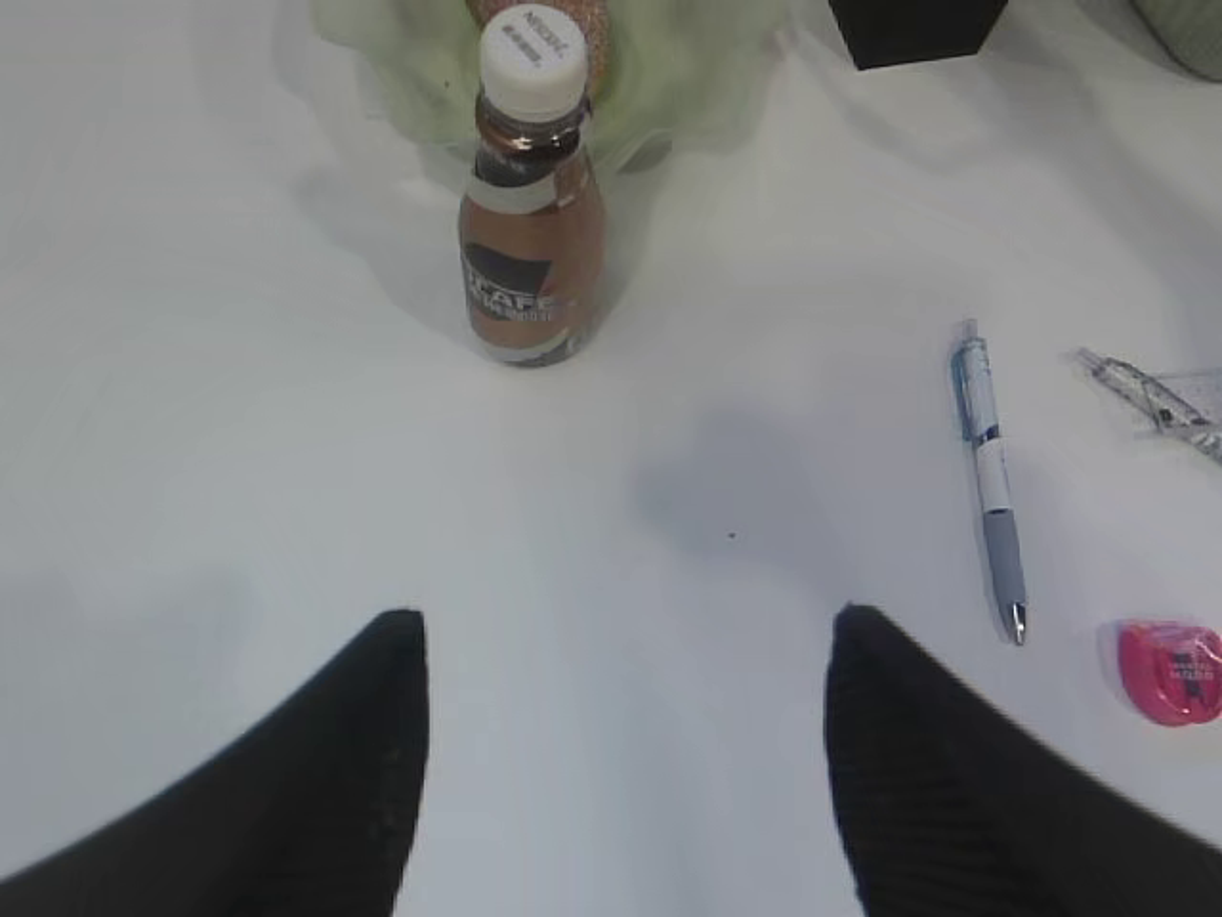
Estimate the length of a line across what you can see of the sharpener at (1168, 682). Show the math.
True size ≈ 4.1 cm
Endpoints: (1168, 621), (1168, 726)
Size in pixels = 726 − 621 = 105 px
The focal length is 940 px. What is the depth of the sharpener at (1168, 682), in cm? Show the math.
Distance = focal length × true size ÷ size in pixels = 940 × 4.1 ÷ 105 = 36.7 cm
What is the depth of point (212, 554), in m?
0.375
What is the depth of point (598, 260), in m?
0.370
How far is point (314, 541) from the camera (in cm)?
38.0
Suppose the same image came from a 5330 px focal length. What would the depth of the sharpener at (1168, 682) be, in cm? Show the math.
Distance = focal length × true size ÷ size in pixels = 5330 × 4.1 ÷ 105 = 208.1 cm
